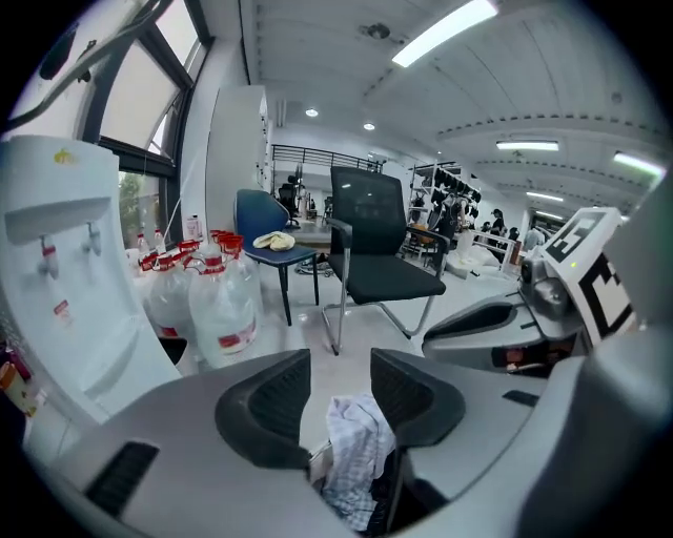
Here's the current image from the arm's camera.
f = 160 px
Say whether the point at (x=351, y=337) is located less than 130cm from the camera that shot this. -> Yes
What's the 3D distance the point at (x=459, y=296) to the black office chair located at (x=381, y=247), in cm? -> Roughly 127.7cm
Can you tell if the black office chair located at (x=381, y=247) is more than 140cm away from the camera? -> No
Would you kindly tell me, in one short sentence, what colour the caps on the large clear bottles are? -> The caps on the large clear bottles are red.
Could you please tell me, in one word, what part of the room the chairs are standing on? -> Floor
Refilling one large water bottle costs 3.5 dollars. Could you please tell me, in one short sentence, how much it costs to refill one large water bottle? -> It costs 3.5 dollars to refill one large water bottle.
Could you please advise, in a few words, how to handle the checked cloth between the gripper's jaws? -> Grip a fold and lift gently.
